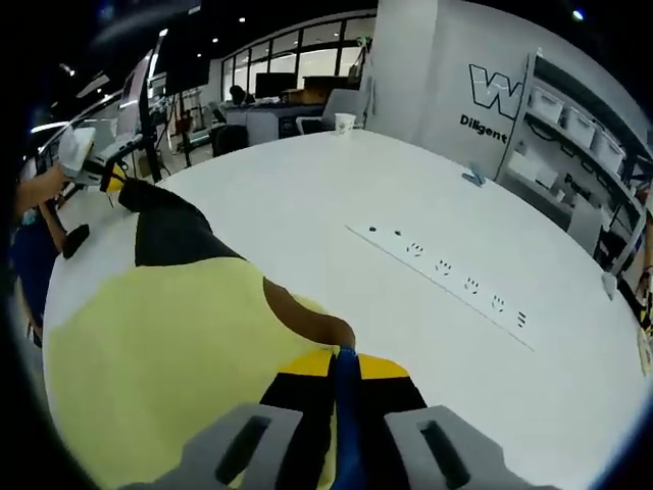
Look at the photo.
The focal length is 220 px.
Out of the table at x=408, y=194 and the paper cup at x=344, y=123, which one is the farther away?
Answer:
the paper cup
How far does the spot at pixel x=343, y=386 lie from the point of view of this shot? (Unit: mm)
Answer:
85 millimeters
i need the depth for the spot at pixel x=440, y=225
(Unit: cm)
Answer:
31.1 centimeters
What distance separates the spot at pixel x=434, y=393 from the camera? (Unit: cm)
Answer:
13.5 centimeters
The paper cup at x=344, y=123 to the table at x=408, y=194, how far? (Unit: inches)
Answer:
17.0 inches
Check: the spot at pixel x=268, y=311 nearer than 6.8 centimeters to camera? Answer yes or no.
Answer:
no
